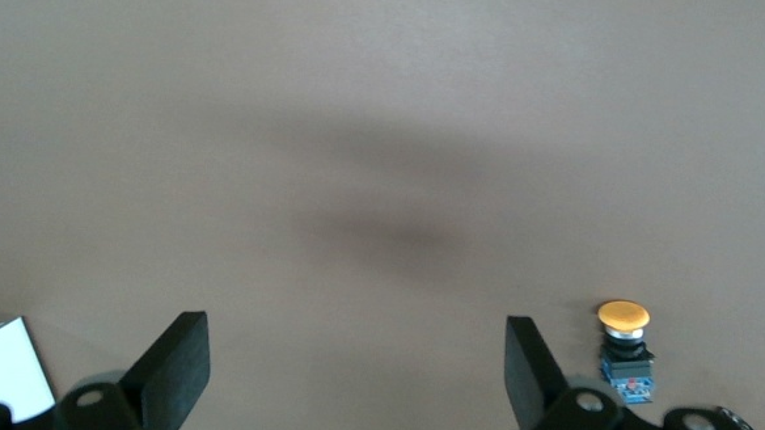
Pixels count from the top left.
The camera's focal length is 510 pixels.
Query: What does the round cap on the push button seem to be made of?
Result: It seems to be made of plastic.
Query: what's the forward distance to the orange-capped button at 625,349 from the fingertips along the approach axis
Result: About 0.240 m
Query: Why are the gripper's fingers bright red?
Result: The gripper's fingers aren't red; they are black.
Query: how far is the orange-capped button at 625,349 off the gripper line vertically in the hand cam
Result: 0.141 m down
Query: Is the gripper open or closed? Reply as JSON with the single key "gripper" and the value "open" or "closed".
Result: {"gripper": "open"}
